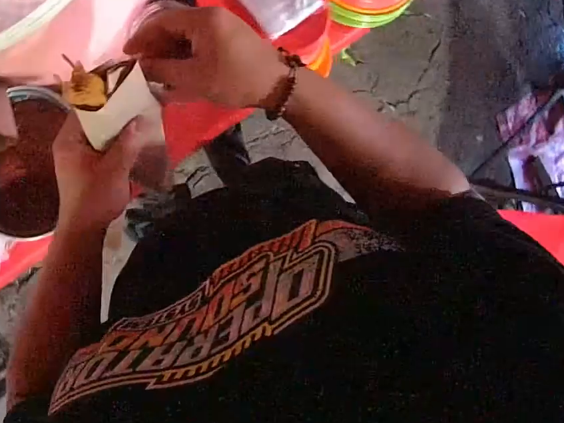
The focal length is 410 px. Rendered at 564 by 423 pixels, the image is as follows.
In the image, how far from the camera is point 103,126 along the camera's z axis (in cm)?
31.7

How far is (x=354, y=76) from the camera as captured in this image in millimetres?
1401

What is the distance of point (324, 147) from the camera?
0.366 m

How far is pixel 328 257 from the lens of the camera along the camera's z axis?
26.3cm

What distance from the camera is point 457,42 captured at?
1507 millimetres

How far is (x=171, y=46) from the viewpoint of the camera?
31.7 cm

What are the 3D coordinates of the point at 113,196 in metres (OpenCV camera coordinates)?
(-0.150, -0.011, 0.344)

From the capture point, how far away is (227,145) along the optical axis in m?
1.396

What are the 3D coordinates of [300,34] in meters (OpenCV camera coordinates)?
(0.035, -0.249, 0.546)

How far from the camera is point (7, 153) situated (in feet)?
1.797

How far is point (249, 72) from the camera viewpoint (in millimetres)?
322
